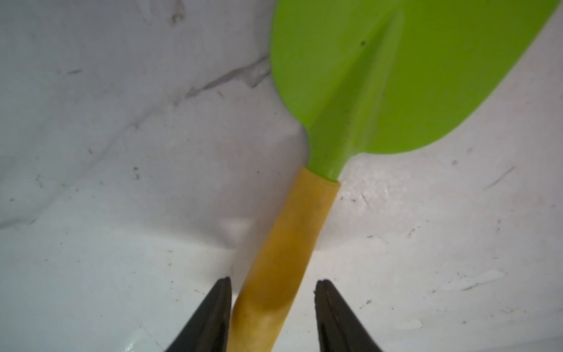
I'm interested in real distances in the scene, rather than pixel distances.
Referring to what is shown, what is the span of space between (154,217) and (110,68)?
0.201 ft

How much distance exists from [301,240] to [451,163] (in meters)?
0.068

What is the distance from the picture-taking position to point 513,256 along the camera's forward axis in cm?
10.9

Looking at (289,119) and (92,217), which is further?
(92,217)

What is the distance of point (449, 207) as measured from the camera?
0.314 feet

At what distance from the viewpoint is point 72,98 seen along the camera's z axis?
74 millimetres

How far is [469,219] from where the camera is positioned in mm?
99

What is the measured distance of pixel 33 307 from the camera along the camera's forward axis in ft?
0.435

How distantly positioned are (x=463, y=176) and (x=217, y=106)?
4.09 inches

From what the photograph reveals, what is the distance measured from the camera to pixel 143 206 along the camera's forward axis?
0.096m

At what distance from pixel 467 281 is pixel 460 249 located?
0.088ft

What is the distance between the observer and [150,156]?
0.084 m

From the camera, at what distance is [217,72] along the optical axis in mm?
71

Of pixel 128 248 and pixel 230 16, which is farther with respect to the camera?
pixel 128 248

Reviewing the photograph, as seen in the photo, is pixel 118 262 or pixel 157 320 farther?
pixel 157 320

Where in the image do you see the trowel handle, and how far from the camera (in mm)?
(288, 240), 82 mm

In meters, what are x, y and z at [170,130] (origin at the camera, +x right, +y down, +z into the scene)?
(-0.044, -0.017, 0.079)

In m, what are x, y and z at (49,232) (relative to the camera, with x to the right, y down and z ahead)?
(-0.121, 0.028, 0.103)
